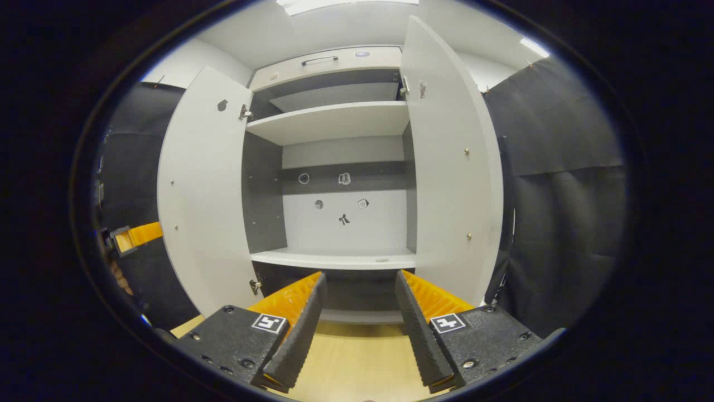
Input: In the actual world, point <474, 218> is how far from point <391, 157>? Roughly is fine. Tell me briefly.
Output: It's about 0.54 m.
Input: Give the depth of point <316, 146> relative to the camera. Roughly is fine. Tell me briefly.
Output: It's roughly 0.67 m from the lens.
Input: Depth of point <262, 104> minus depth of point <424, 264>? Roughly is fine. Tell me briefly.
Output: By about 0.13 m.
Input: What is the distance between the camera and point <391, 157>? Roughly is fine. Tell me briefly.
Output: Somewhere near 0.64 m.
Input: I want to know how far point <428, 258> is from the camera. Roughly is fine. Tell me briefly.
Output: That's 0.31 m.
